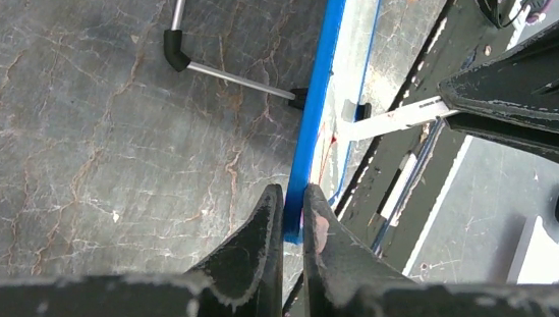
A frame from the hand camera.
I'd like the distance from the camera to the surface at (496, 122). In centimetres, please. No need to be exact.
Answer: around 18 centimetres
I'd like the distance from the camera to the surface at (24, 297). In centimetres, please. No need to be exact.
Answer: around 3 centimetres
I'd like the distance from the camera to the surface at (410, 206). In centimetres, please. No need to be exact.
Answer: around 43 centimetres
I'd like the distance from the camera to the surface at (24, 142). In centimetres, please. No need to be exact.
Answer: around 23 centimetres
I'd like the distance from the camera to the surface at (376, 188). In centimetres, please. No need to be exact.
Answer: around 40 centimetres
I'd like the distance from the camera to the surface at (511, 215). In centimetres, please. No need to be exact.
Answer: around 57 centimetres
